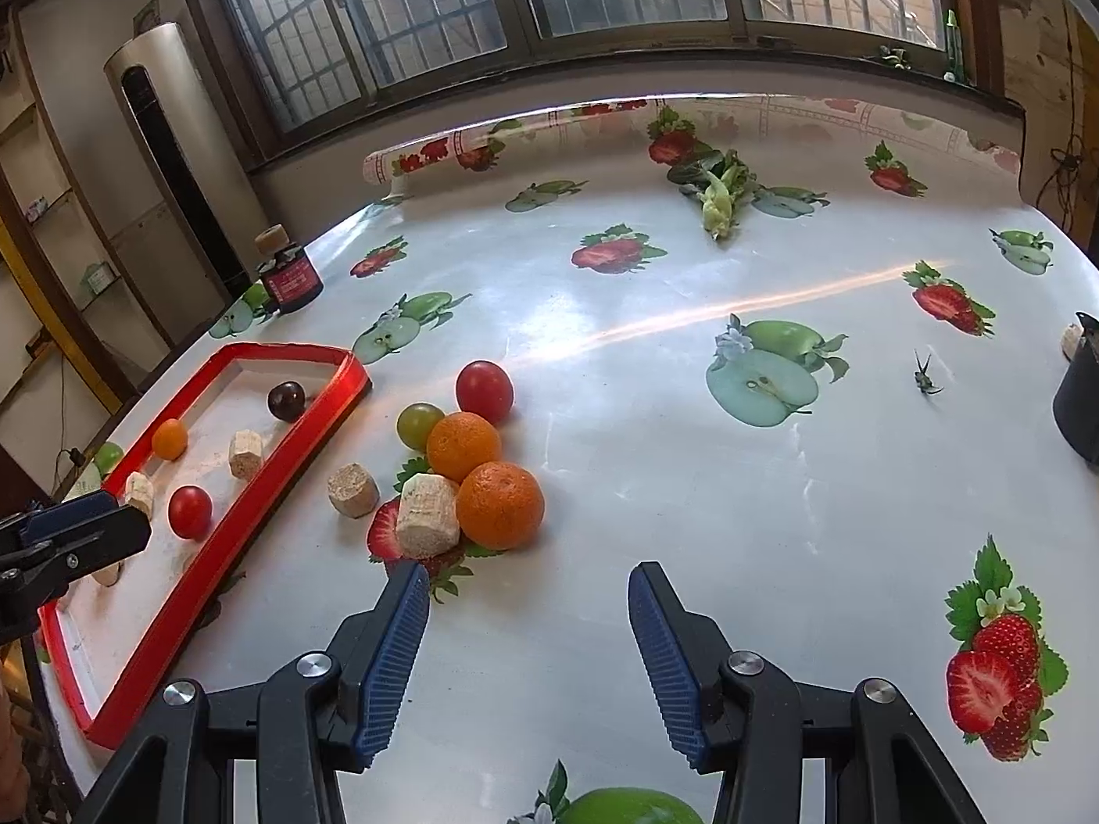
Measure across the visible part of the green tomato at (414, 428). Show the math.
Actual size ~ 2.5 cm
Endpoints: (405, 445), (428, 404)
Apparent size = sqrt((428 - 405)**2 + (445 - 404)**2) = 47 px
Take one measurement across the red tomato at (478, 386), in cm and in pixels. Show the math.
Actual size ~ 3.2 cm
Endpoints: (457, 377), (514, 403)
Apparent size = sqrt((514 - 457)**2 + (403 - 377)**2) = 63 px
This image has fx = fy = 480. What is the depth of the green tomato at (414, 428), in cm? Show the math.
Depth = focal length * actual size / apparent size = 480 * 2.5 / 47 = 25.5 cm
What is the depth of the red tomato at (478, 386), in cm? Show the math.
Depth = focal length * actual size / apparent size = 480 * 3.2 / 63 = 24.4 cm
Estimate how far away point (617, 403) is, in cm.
24.5
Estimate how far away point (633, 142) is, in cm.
48.9
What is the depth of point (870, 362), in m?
0.22
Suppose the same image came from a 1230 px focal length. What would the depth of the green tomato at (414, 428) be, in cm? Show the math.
Depth = focal length * actual size / apparent size = 1230 * 2.5 / 47 = 65.4 cm
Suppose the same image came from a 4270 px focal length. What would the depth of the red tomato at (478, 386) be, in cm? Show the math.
Depth = focal length * actual size / apparent size = 4270 * 3.2 / 63 = 216.9 cm
